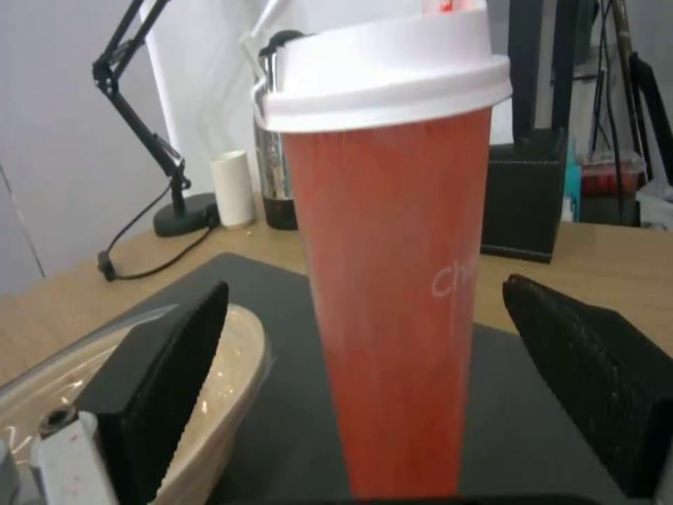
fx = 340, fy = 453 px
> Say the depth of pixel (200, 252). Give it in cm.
57.5 cm
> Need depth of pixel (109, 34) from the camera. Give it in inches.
36.1 in
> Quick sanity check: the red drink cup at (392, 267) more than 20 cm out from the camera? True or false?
false
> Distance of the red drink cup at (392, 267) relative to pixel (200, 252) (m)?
0.532 m
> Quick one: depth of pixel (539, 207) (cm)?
36.7 cm
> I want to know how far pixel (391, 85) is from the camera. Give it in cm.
8.5 cm
